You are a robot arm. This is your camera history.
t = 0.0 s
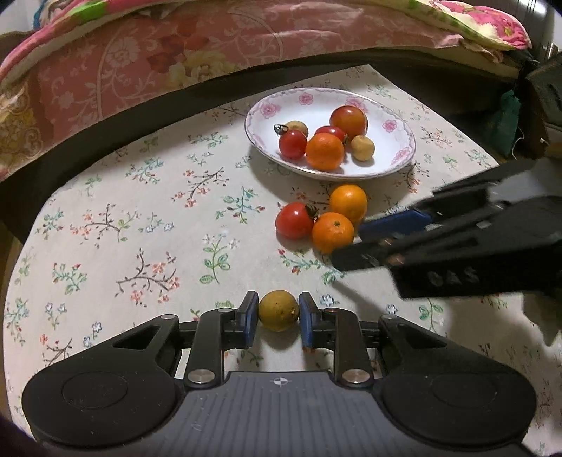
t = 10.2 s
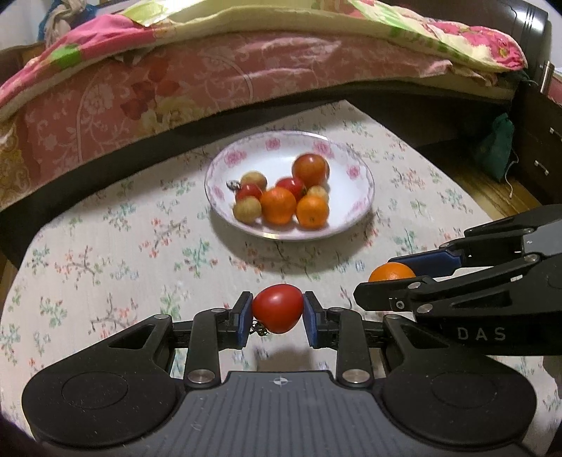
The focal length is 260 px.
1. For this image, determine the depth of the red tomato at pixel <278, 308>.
Approximately 0.141 meters
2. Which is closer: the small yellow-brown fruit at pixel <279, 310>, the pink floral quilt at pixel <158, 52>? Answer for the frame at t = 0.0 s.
The small yellow-brown fruit
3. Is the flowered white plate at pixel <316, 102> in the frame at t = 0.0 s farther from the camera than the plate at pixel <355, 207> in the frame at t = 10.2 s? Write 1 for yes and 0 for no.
1
